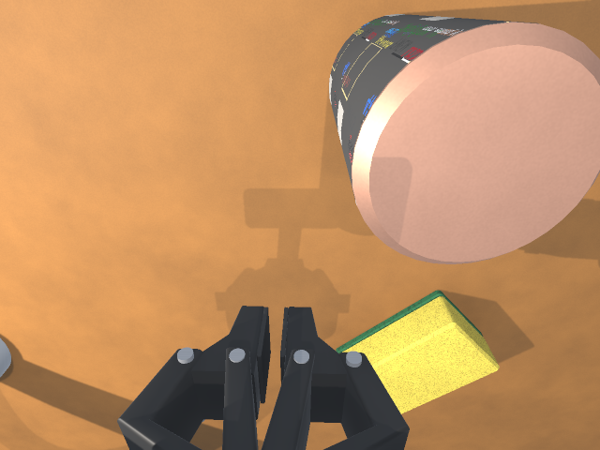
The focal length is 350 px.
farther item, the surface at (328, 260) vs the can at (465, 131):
The surface at (328, 260).
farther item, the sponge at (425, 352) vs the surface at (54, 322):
The surface at (54, 322).
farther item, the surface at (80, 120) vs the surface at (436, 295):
The surface at (436, 295).
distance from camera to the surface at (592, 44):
18 cm.
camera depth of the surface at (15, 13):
18 cm.
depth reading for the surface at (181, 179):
23 cm.
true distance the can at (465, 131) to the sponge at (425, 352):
21 cm.
